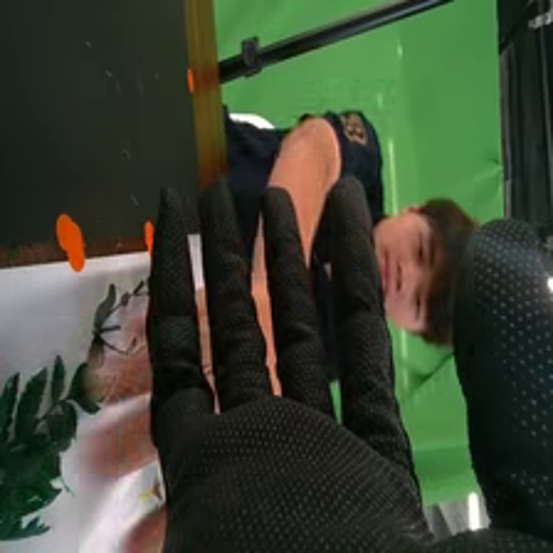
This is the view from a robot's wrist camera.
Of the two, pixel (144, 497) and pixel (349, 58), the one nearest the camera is pixel (144, 497).
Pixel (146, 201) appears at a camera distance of 0.25 m.
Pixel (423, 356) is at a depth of 1.39 m.
